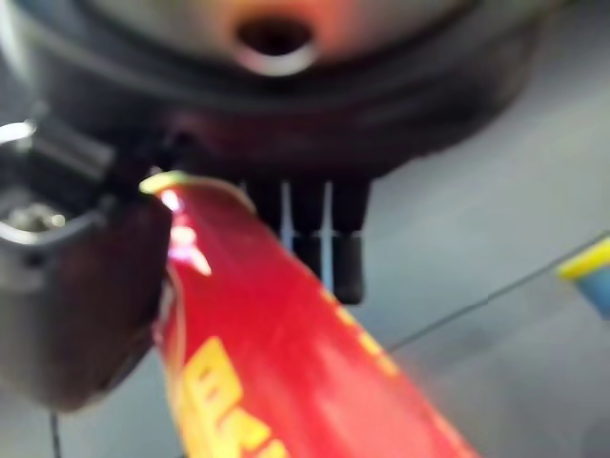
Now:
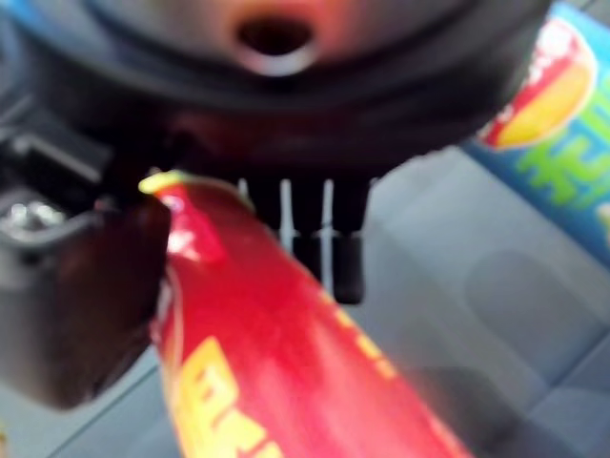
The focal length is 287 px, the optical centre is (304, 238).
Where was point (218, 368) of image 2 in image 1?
moved
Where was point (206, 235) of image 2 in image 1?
moved
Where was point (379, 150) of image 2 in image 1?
on the gripper
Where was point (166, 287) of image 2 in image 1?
moved
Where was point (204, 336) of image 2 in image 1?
on the gripper
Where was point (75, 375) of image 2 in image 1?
on the gripper
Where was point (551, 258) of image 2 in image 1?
out of view
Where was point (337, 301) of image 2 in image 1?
on the gripper
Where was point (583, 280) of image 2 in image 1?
out of view
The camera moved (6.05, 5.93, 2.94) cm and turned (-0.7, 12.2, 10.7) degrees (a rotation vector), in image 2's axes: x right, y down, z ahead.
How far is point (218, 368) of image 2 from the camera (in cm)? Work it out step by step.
Match in image 1: it moved, so can't triangulate
Depth ≈ 6.2 cm
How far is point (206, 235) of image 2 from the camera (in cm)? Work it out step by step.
Match in image 1: it moved, so can't triangulate
Depth ≈ 8.4 cm
